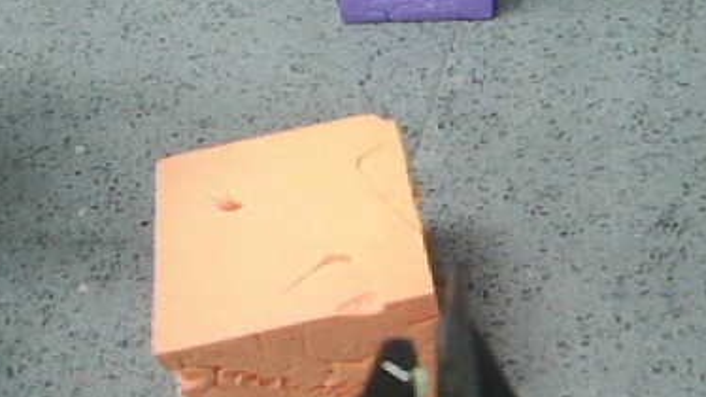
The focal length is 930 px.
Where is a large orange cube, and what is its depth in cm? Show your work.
Pixel: (291, 244)
Opposite edges: (153, 322), (428, 261)
Span in pixels = sqrt((428 - 153)^2 + (322 - 261)^2) = 282 px
True span: about 6.3 cm
Distance = focal length * true span / span in pixels = 930 * 6.3 / 282 = 20.8 cm
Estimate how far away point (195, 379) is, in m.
0.211
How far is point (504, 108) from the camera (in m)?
0.322
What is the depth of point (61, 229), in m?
0.309
